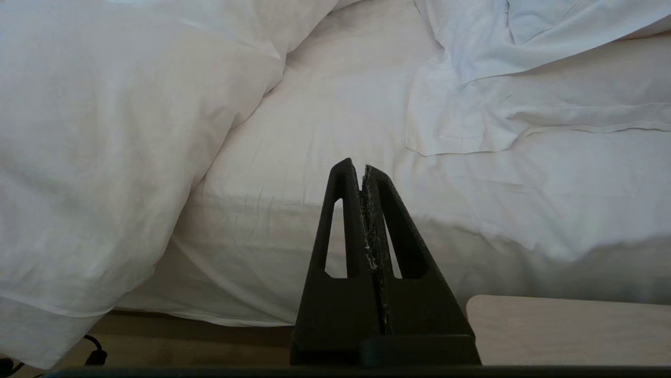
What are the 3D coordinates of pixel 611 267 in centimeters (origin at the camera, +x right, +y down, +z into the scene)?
(27.8, 7.7, 33.9)

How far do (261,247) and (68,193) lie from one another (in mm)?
183

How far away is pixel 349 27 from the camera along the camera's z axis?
24.28 inches

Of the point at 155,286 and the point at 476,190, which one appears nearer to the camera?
the point at 476,190

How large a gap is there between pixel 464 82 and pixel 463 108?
0.037 metres

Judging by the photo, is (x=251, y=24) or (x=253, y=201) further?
(x=251, y=24)

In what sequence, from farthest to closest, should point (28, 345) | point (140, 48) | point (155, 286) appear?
point (155, 286) → point (140, 48) → point (28, 345)

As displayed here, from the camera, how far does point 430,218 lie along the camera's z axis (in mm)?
344

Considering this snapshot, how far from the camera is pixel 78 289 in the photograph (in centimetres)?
27.4

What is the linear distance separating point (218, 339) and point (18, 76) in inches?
26.56

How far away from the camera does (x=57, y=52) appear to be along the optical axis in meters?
0.312

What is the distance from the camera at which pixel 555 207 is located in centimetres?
34.3

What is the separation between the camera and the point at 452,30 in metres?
0.511

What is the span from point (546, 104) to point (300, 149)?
279mm

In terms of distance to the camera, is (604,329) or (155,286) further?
(155,286)

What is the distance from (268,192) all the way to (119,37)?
225 mm

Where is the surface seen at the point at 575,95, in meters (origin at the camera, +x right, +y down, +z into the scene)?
(0.262, -0.107, 0.368)

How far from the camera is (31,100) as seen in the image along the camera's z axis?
27.9cm

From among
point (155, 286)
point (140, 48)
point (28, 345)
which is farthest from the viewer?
point (155, 286)

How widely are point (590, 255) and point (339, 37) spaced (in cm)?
49.1

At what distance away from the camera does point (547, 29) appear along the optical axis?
0.359 meters

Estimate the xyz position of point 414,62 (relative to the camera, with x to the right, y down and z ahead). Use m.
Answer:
(0.117, -0.199, 0.516)

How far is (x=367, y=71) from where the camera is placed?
0.503m
